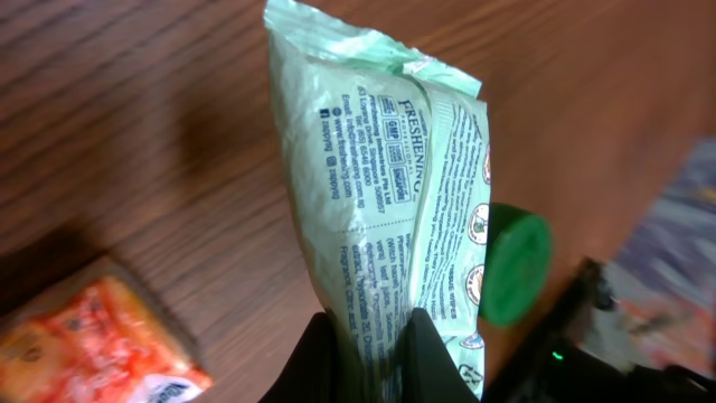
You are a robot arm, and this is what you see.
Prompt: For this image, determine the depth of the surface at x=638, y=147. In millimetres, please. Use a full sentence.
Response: Measured from the camera, the surface at x=638, y=147 is 490 mm away.

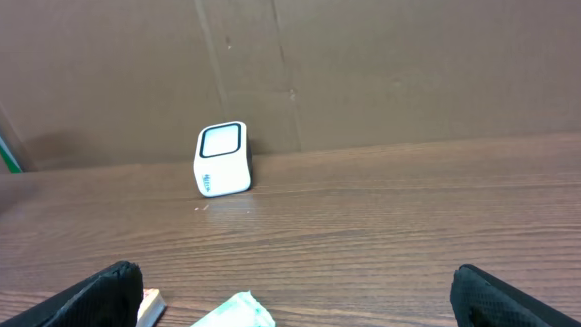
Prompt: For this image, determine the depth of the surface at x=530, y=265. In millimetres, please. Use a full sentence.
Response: Measured from the camera, the surface at x=530, y=265 is 302 mm away.

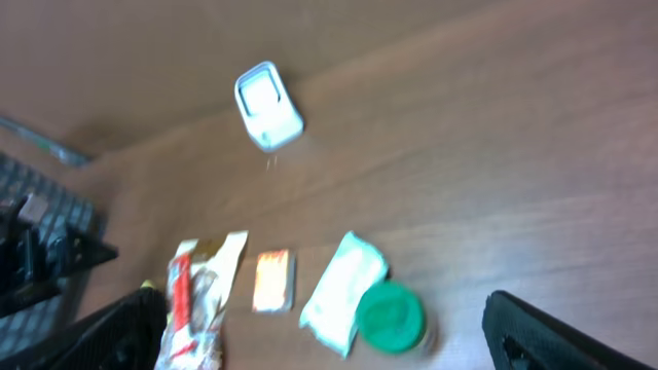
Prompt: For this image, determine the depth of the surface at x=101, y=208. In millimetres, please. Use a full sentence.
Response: Measured from the camera, the surface at x=101, y=208 is 795 mm away.

